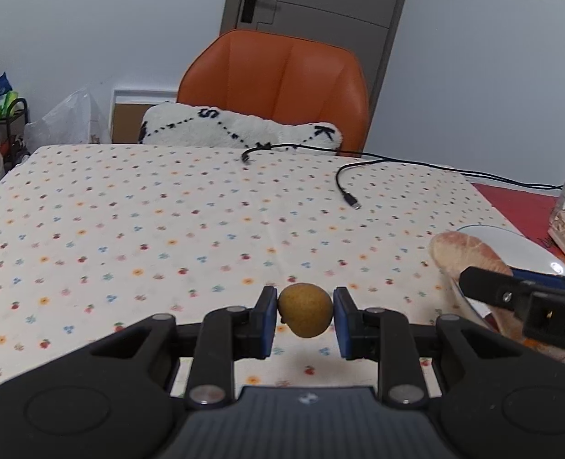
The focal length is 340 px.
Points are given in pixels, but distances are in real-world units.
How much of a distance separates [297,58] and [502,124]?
72.7cm

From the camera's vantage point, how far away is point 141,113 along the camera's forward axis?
142.6cm

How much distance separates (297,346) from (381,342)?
5.83 inches

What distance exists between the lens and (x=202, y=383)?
6.7cm

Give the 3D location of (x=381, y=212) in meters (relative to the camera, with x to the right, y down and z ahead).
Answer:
(0.120, -0.020, 0.399)

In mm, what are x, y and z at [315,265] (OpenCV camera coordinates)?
(29, 32, 297)

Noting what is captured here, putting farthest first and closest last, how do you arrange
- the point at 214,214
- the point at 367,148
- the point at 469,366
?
the point at 367,148 → the point at 214,214 → the point at 469,366

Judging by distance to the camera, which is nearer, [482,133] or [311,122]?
[311,122]

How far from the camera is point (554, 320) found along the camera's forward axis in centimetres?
10.1

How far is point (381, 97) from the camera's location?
1687 millimetres

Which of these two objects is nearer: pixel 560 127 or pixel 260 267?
pixel 260 267

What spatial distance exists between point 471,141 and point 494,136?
0.379 ft

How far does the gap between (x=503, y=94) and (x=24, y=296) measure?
50.71 inches

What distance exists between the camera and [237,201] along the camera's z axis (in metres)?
0.365

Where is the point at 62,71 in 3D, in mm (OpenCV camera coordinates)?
(-1102, -753, 1279)

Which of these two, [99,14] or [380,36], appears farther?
[380,36]

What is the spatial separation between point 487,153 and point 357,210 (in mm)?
912

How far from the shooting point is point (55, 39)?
117.4 centimetres

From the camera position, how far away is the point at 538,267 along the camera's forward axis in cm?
31.1

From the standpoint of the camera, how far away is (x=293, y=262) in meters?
0.297

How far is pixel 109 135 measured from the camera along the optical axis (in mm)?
1424

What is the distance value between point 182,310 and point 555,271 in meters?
0.393

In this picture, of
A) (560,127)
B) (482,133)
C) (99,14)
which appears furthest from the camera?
(99,14)
